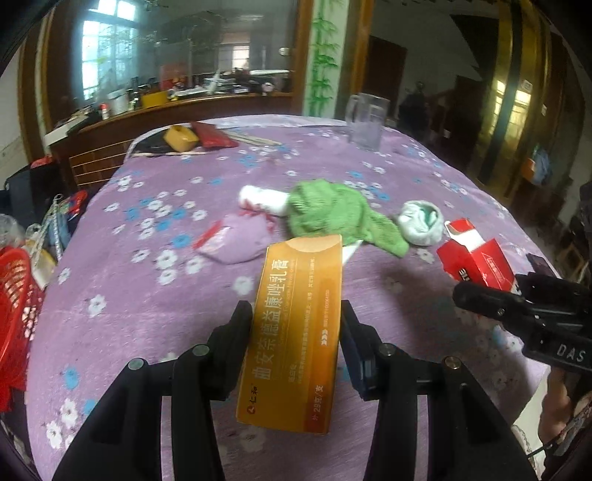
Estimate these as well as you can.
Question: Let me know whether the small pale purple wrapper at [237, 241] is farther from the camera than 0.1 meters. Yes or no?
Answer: Yes

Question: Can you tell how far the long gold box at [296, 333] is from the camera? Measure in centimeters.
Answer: Roughly 10.2 centimeters

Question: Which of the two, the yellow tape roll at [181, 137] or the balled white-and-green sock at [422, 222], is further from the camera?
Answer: The yellow tape roll

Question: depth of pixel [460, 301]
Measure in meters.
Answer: Roughly 0.118 meters

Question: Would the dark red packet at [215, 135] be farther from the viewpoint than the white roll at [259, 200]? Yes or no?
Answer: Yes

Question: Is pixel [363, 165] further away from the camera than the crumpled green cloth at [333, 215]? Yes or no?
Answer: Yes

